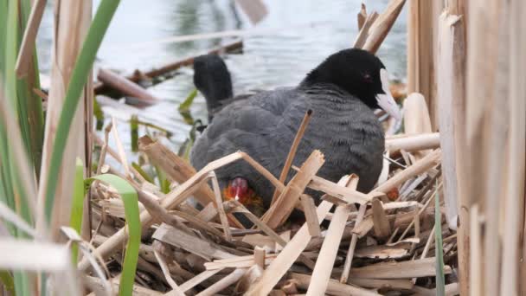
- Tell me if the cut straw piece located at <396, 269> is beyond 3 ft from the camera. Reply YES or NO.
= YES.
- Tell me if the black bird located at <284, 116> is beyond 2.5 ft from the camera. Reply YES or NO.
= YES.
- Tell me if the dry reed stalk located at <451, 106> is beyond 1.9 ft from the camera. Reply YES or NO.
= YES.
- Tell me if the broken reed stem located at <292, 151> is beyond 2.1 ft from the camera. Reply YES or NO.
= YES.
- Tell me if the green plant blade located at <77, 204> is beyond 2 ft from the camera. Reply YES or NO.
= YES.
